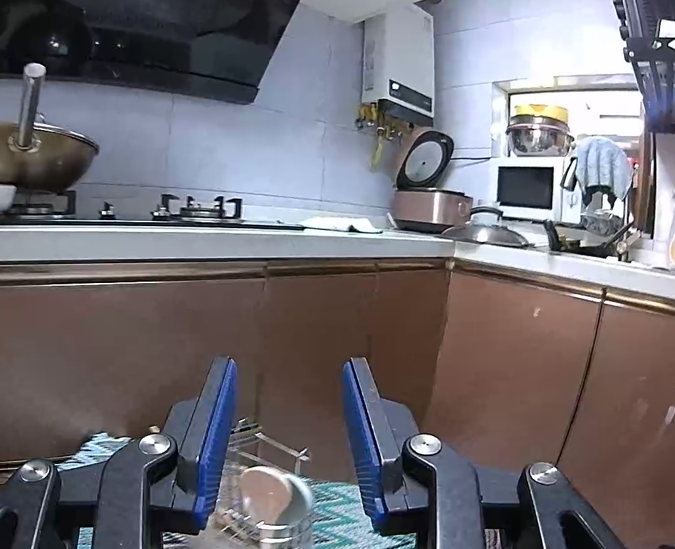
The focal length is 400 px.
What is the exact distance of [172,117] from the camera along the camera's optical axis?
41.81 inches

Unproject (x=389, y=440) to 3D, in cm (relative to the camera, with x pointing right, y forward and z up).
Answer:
(1.2, 8.4, -3.7)

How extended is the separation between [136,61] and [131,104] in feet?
0.471

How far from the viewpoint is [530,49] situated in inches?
53.60

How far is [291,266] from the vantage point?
0.742 m

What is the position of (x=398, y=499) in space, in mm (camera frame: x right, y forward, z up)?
(13, 70, -44)

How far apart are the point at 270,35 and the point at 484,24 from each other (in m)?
1.088

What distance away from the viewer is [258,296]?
27.79 inches

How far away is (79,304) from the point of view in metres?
0.496

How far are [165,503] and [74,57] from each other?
3.680 feet

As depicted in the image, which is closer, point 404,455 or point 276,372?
point 404,455

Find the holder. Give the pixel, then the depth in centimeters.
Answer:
[261, 546], 30.3 centimeters

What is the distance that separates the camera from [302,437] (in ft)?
2.767

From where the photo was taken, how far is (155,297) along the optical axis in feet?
1.891

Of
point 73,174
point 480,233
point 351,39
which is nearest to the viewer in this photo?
point 73,174

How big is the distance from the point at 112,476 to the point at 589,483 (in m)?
1.093

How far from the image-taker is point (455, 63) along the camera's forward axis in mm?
1623

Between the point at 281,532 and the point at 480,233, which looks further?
the point at 480,233
